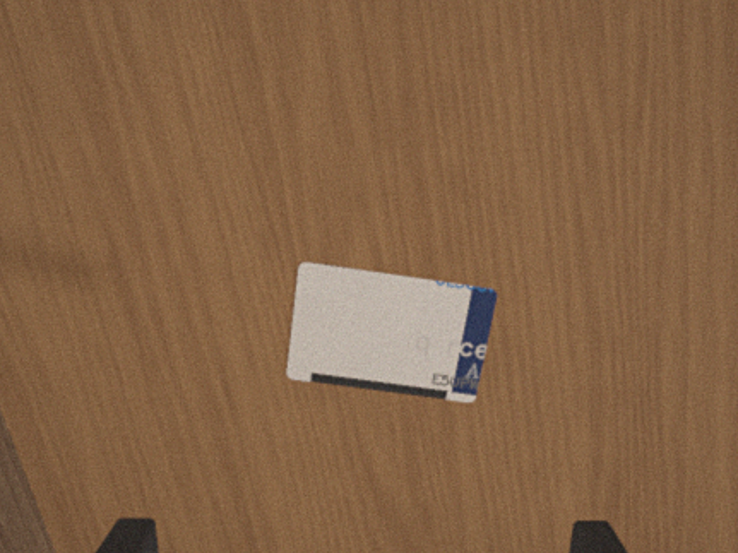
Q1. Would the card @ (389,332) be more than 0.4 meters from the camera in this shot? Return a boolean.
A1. false

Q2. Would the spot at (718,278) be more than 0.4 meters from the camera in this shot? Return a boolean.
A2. false

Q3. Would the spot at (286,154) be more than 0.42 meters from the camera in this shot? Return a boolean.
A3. false

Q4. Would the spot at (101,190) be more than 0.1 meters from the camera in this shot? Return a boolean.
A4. true

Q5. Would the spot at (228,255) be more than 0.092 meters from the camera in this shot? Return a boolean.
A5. true

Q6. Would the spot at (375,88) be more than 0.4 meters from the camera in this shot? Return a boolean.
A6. false

